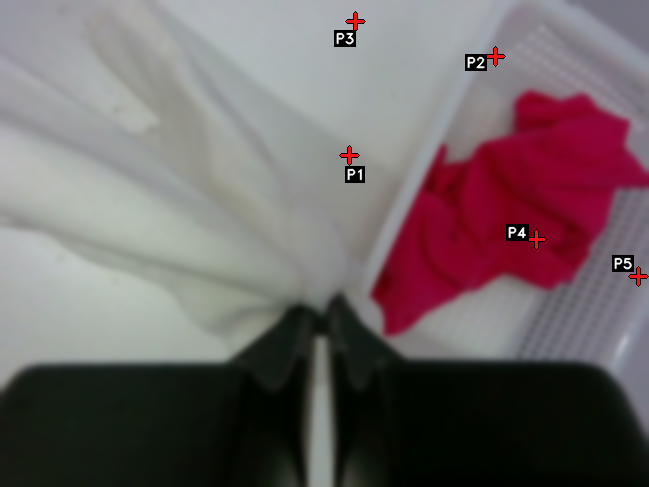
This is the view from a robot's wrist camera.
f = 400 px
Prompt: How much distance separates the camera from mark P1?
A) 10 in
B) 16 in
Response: B

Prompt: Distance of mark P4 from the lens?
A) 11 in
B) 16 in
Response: B

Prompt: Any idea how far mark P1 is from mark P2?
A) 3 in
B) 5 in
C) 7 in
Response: C

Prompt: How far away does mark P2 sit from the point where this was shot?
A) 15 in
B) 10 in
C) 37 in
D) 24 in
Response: A

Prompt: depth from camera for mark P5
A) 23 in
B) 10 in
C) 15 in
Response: C

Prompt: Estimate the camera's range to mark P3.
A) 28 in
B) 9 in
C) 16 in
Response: C

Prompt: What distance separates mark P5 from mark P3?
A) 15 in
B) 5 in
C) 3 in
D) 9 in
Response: A

